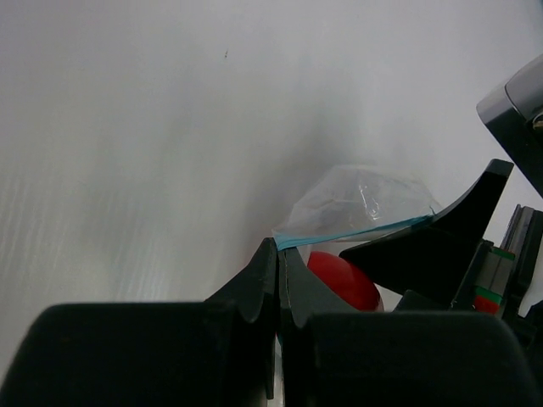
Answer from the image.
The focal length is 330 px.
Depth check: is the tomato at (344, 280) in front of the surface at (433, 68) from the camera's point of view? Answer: yes
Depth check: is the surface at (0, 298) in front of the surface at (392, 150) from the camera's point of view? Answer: yes
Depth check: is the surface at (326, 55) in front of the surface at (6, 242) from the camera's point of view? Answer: no
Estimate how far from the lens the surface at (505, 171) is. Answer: Close to 6.4 in.
